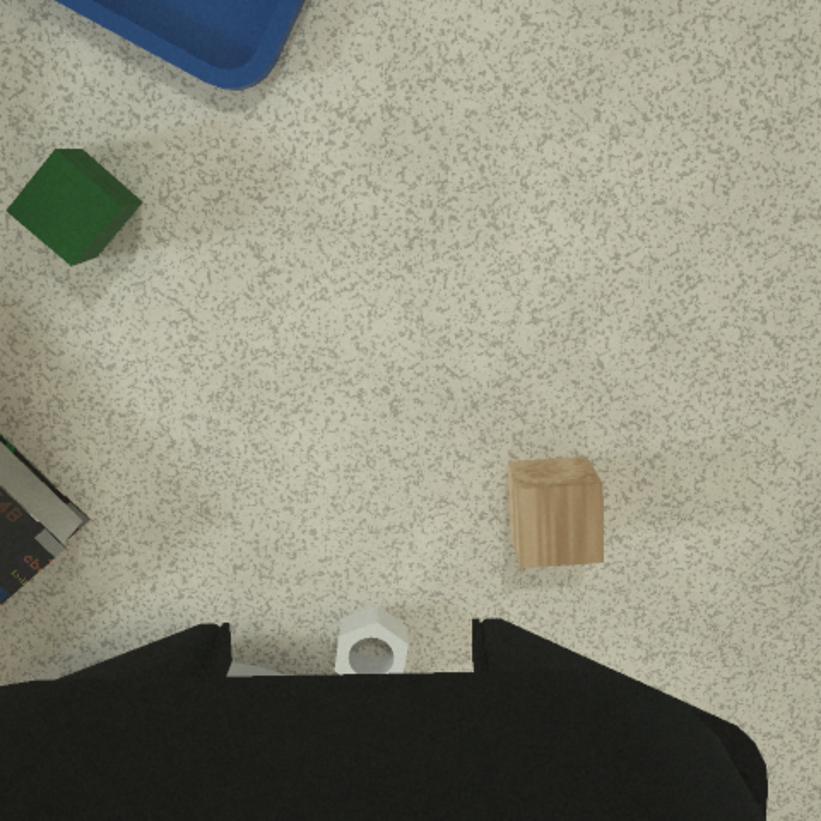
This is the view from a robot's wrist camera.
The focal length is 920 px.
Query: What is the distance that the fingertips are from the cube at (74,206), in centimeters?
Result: 19.9 cm
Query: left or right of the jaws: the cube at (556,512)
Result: right
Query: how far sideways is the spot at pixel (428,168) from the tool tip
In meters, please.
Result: 0.015 m right
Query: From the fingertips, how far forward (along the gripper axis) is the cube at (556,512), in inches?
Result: 6.5 in
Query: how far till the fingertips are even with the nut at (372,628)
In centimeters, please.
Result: 18.2 cm
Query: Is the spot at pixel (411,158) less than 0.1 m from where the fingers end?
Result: no
